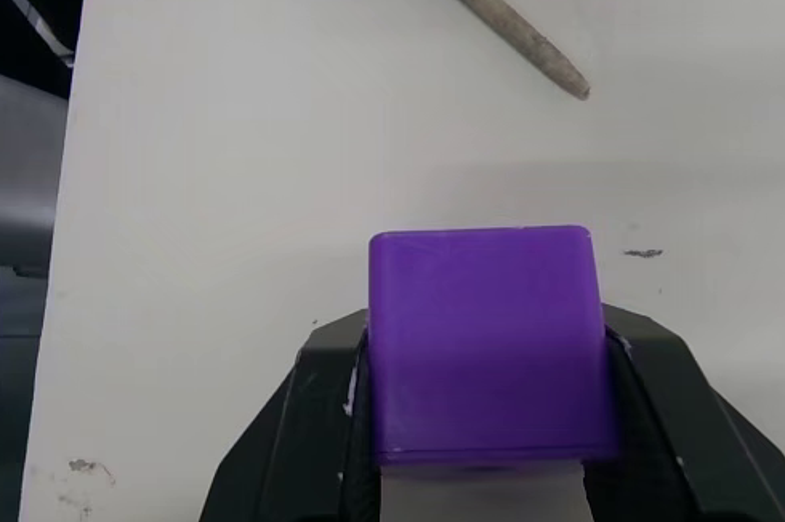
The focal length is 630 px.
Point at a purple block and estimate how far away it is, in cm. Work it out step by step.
Pixel: (486, 330)
Edges: (485, 228), (495, 462)
Size in the image = sqrt((495 - 485)^2 + (462 - 228)^2) = 234 px
Actual size: about 2.9 cm
Distance from the camera = focal length * actual size / size in the image = 630 * 2.9 / 234 = 7.8 cm
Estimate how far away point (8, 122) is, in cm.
25.7
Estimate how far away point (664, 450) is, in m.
0.063
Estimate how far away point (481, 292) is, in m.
0.078
